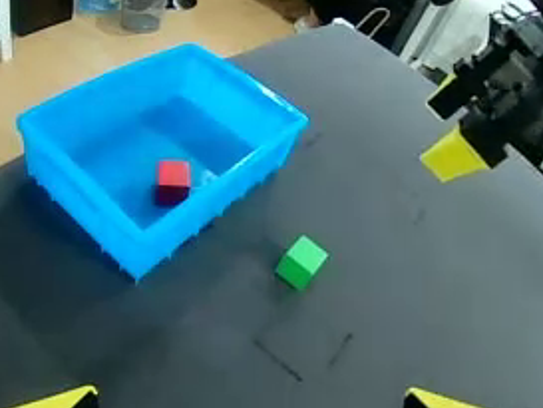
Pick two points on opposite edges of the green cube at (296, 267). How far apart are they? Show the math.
Actual size: about 4.6 cm
Edge pixels: (282, 282), (319, 246)
Size in pixels = sqrt((319 - 282)^2 + (282 - 246)^2) = 52 px
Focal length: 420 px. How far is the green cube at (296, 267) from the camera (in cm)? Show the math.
Depth = focal length * actual size / size in pixels = 420 * 4.6 / 52 = 37.2 cm
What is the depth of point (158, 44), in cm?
181.6
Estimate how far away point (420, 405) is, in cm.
9.9
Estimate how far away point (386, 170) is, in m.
0.515
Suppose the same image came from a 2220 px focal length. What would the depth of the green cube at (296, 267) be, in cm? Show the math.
Depth = focal length * actual size / size in pixels = 2220 * 4.6 / 52 = 196.4 cm
